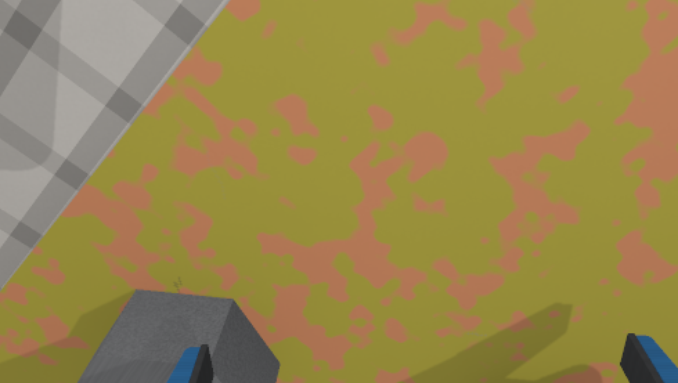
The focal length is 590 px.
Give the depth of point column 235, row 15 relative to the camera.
~103 millimetres
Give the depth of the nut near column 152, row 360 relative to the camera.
~119 millimetres
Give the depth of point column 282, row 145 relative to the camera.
~115 millimetres
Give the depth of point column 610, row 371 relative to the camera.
~138 millimetres
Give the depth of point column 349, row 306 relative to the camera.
~134 millimetres
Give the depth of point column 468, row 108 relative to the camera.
~107 millimetres
